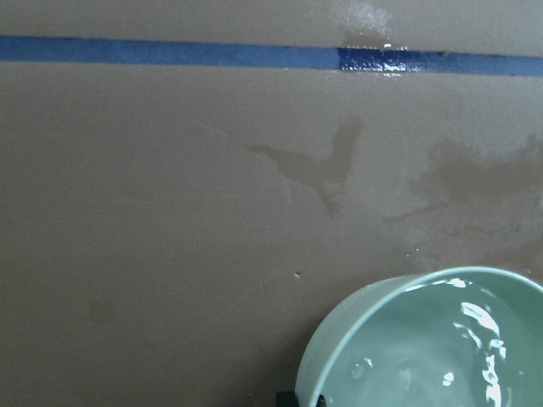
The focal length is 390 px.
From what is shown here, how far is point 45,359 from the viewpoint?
0.501 ft

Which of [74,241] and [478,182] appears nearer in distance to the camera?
[74,241]

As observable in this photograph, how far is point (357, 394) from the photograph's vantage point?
0.171 m

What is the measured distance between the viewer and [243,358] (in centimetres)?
16.9

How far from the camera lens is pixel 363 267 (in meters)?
0.180

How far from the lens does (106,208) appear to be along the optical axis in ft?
0.516

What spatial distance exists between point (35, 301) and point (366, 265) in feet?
0.451

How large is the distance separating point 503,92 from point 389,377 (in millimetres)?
147

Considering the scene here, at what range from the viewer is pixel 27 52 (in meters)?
0.150

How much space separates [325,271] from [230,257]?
0.043m

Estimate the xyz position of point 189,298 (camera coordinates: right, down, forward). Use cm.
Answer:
(-3.4, 3.9, 16.4)

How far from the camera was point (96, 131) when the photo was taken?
0.512ft

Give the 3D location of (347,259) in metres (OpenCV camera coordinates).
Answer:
(0.034, 0.024, 0.178)

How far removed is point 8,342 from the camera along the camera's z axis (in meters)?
0.150

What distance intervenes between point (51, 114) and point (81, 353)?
94mm

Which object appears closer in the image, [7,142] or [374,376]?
[7,142]
